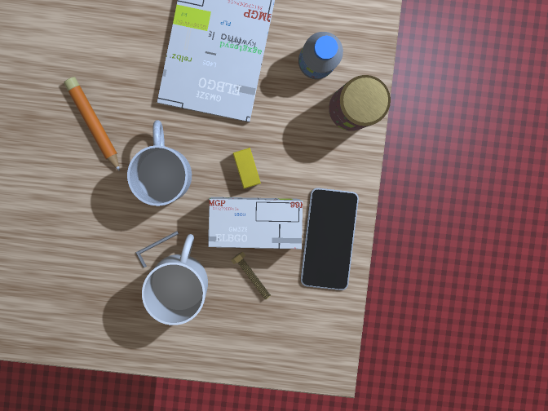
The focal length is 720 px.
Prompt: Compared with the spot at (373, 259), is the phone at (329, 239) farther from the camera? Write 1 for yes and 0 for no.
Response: 0

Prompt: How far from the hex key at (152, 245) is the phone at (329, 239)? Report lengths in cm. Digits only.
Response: 25.9

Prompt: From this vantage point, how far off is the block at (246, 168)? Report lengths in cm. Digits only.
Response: 101.9

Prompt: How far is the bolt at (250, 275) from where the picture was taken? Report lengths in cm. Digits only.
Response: 104.5

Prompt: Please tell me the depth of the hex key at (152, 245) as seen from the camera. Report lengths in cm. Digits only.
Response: 104.5

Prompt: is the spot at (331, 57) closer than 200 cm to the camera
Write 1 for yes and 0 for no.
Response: 1

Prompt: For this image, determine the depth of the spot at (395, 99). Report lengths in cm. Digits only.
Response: 198.3

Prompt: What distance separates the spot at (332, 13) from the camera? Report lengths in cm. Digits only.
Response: 104.7

